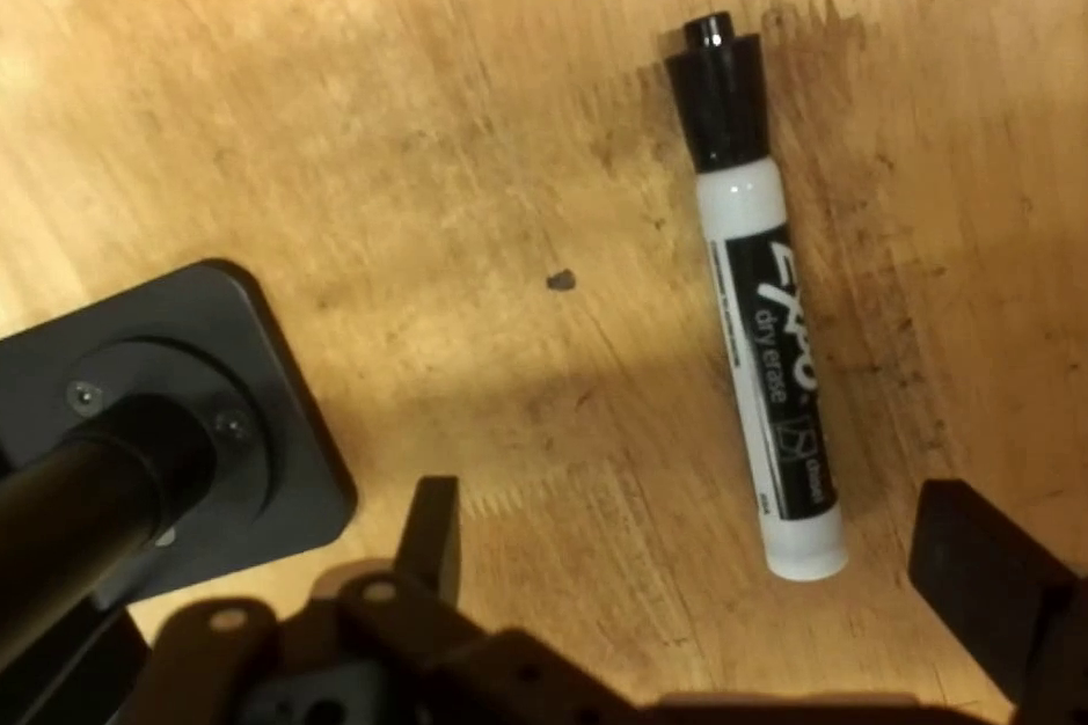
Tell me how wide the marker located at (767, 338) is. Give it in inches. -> 0.6 inches
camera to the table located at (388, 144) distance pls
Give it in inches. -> 7.4 inches
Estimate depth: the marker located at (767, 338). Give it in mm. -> 173 millimetres
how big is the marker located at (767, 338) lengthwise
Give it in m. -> 0.121 metres
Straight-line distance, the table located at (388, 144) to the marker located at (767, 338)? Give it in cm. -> 9.2 centimetres
